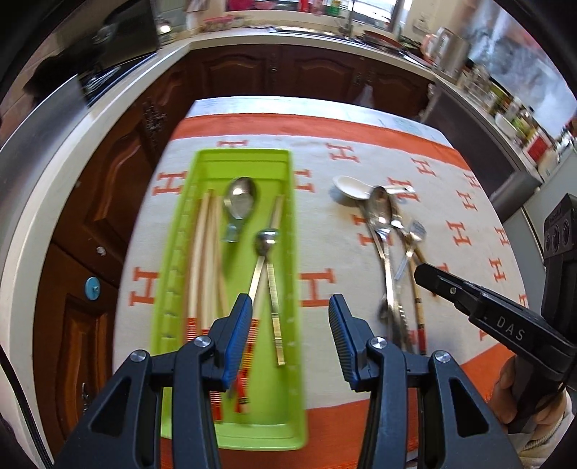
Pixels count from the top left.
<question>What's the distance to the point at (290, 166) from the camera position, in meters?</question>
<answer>0.234 m.</answer>
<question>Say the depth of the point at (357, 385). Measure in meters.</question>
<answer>0.062 m.</answer>
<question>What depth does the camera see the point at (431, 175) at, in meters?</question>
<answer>0.343 m.</answer>
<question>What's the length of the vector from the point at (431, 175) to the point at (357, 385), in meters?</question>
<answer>0.417 m.</answer>
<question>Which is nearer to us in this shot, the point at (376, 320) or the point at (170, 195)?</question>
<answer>The point at (376, 320).</answer>
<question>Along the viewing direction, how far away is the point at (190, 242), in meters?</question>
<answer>0.223 m.</answer>
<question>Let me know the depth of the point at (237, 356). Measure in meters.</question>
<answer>0.080 m.</answer>
